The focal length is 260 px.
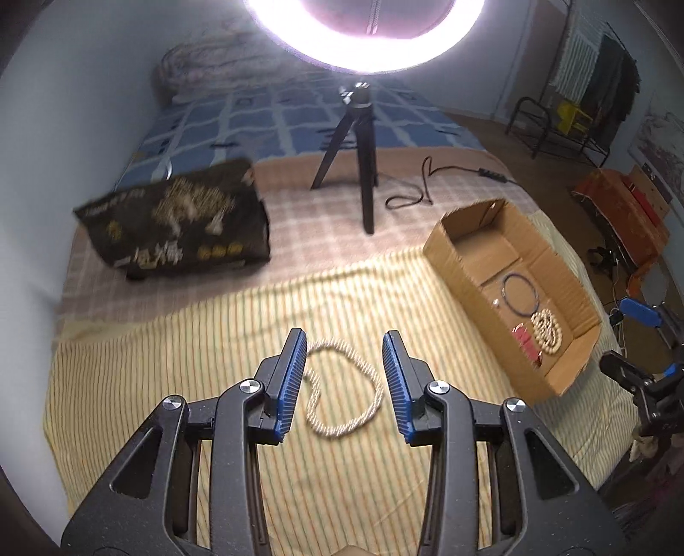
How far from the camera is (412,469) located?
198 millimetres

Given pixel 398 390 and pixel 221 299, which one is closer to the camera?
pixel 398 390

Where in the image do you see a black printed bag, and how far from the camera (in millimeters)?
(180, 223), 244 millimeters

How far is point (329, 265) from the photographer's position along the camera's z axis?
1.076ft

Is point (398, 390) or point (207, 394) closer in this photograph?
point (398, 390)

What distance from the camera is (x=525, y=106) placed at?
1.401 metres

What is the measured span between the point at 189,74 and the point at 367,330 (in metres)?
0.996

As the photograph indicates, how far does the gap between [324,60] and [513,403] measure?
29.3cm

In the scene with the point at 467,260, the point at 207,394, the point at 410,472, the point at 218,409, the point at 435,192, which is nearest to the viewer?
the point at 218,409

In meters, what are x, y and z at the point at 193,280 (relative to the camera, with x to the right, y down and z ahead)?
(-0.190, 0.013, 0.299)

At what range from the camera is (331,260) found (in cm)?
33.3

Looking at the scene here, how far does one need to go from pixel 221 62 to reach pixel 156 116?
30.3 centimetres

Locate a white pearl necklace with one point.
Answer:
(342,391)

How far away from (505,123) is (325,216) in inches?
88.97

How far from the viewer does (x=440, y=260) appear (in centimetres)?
30.9

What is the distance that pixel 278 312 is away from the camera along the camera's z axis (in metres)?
0.285

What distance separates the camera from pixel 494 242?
364 millimetres

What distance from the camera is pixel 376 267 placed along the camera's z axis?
32.1 centimetres

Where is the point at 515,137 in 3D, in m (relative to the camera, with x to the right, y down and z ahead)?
(1.344, -1.024, 1.530)
